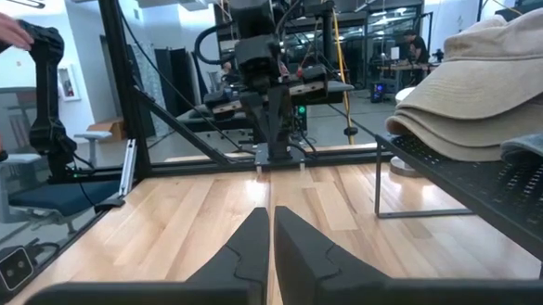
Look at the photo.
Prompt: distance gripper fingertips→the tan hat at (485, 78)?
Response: 35.3 cm.

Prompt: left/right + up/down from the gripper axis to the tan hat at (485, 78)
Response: 25.3 cm to the right and 3.4 cm up.

